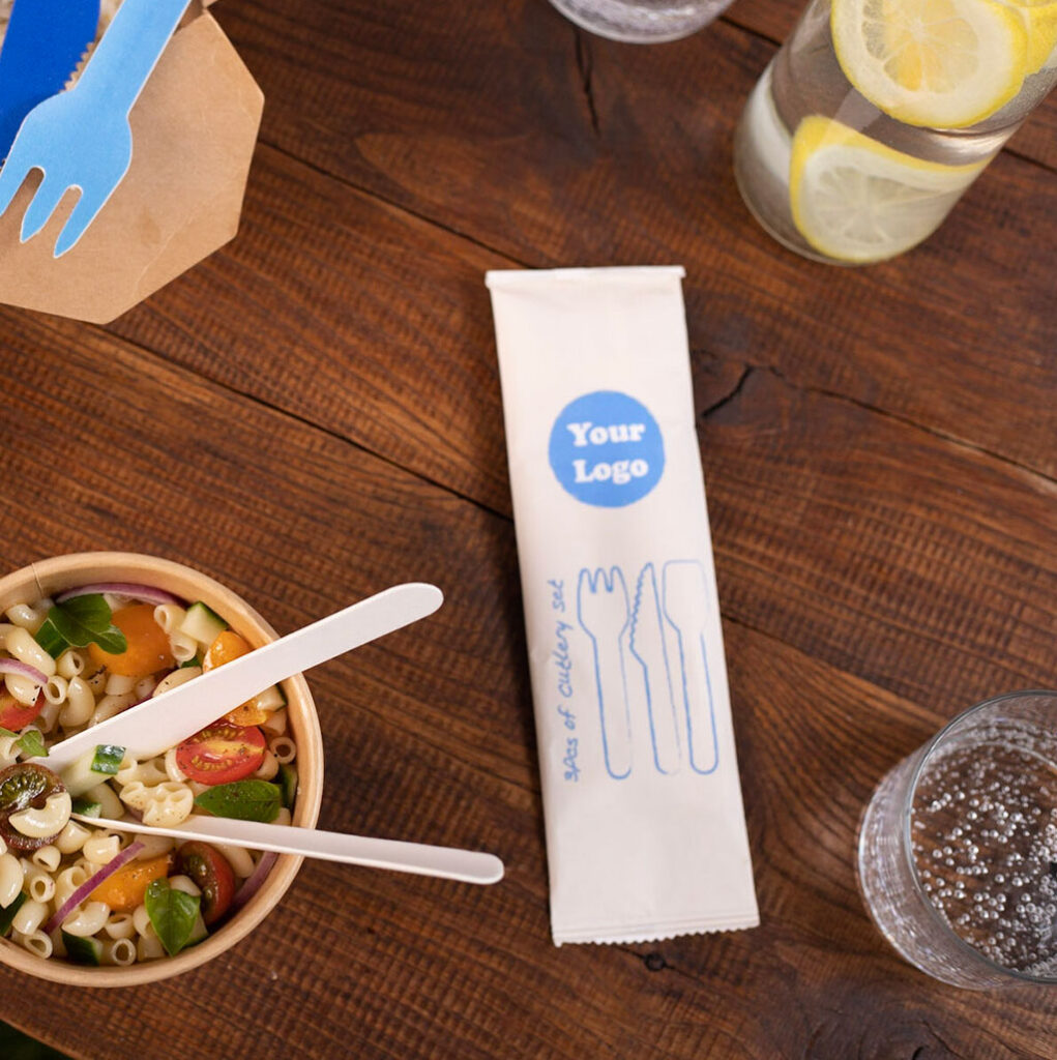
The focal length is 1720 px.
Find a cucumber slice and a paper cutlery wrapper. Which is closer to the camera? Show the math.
Cucumber slice: at (92, 768), depth ~ 45.4 cm
Paper cutlery wrapper: at (619, 607), depth ~ 54.2 cm
Compare the depths: 45.4 < 54.2
Closer to the camera: cucumber slice
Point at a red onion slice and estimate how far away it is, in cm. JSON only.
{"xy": [121, 590], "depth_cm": 47.1}
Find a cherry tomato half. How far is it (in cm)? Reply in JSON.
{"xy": [222, 754], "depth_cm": 46.3}
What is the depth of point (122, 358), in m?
0.540
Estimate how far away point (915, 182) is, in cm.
51.9
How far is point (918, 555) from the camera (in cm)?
55.9
